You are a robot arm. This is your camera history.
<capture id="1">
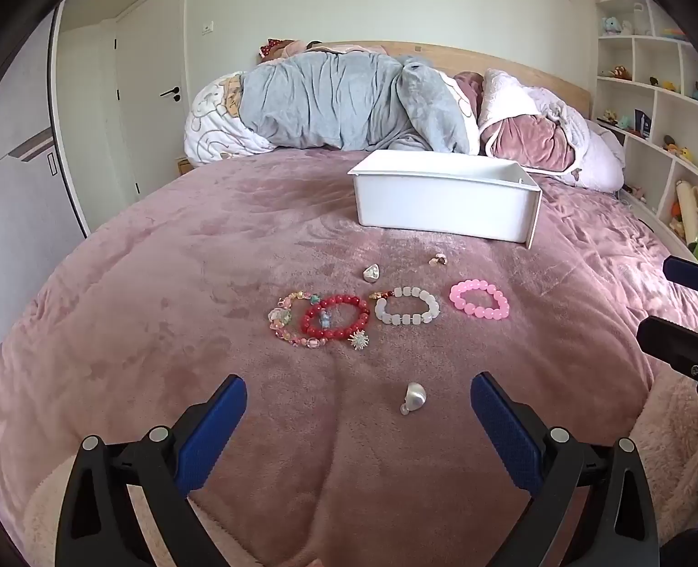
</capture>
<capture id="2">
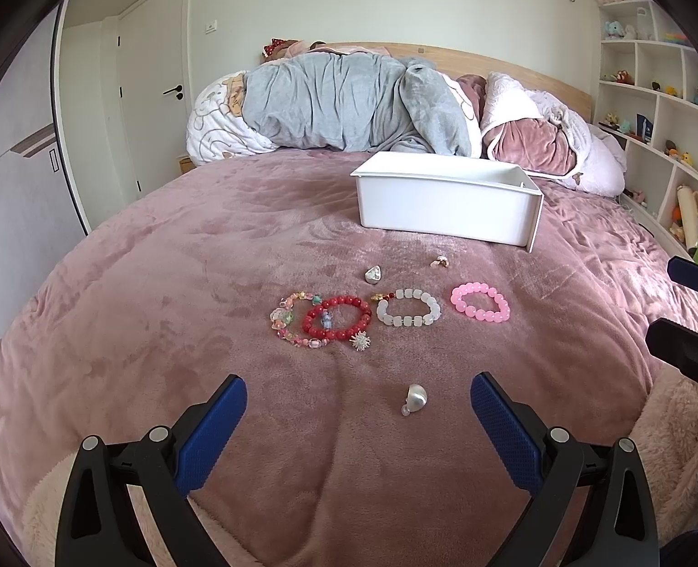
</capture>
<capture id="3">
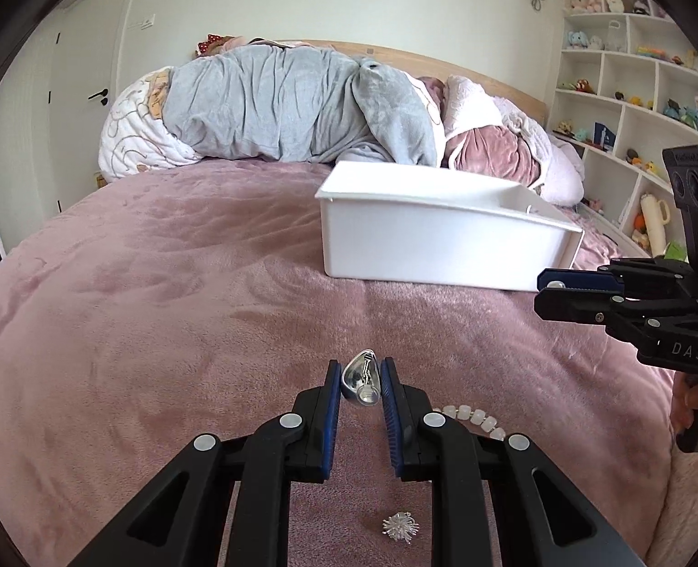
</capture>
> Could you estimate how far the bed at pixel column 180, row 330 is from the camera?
21.8 cm
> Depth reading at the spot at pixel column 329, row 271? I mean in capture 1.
36.2 cm
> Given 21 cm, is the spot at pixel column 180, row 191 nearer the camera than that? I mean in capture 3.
no
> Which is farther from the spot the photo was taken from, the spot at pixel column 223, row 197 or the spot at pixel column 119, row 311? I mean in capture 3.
the spot at pixel column 223, row 197
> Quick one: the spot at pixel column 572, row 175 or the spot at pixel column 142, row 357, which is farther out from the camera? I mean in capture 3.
the spot at pixel column 572, row 175
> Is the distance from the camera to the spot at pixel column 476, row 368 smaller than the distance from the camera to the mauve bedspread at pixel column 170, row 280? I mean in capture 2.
yes
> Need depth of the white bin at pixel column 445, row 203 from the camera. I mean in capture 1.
39.2 cm
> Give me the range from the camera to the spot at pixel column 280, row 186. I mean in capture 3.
58.8 cm
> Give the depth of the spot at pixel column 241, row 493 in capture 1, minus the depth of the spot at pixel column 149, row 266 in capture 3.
-13.6 cm
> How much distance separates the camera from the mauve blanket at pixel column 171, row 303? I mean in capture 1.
32.0 cm
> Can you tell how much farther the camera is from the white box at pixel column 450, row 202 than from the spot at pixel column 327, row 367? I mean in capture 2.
13.7 cm
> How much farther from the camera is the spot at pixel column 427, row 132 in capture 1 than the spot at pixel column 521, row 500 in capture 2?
58.5 cm
